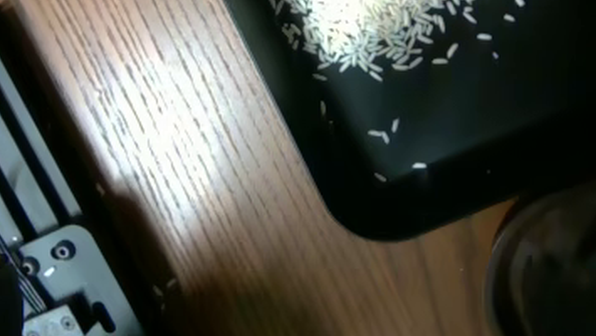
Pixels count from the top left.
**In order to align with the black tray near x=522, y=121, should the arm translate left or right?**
Right

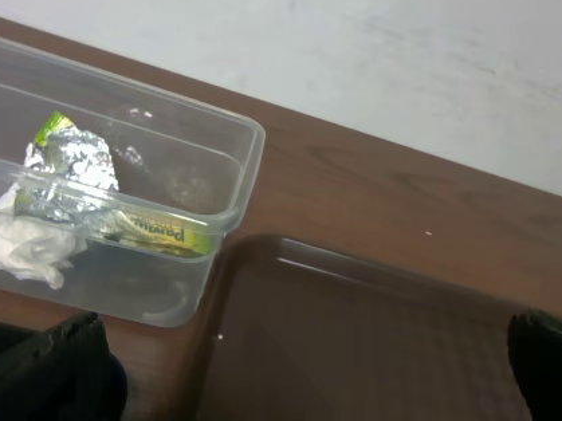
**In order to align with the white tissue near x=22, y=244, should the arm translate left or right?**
Left

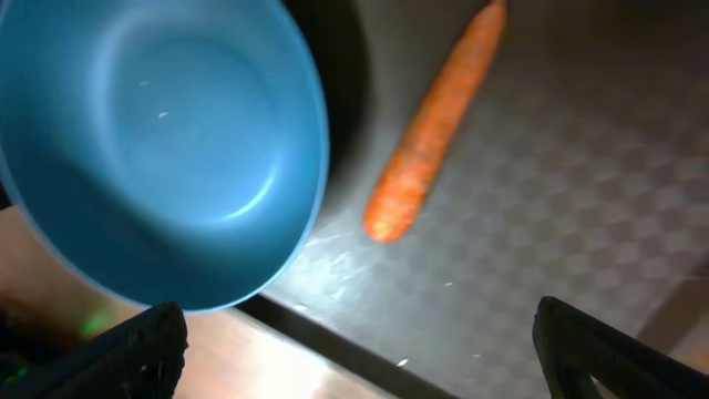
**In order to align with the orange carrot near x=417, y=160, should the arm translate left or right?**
Right

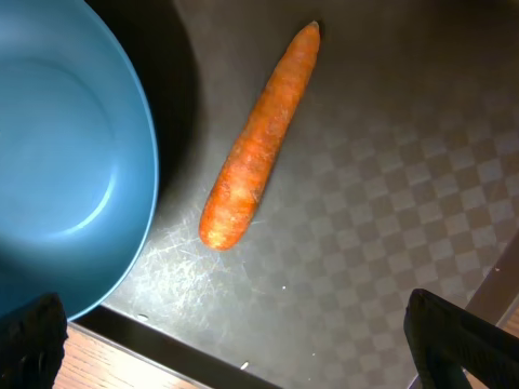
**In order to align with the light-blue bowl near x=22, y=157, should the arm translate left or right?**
Left

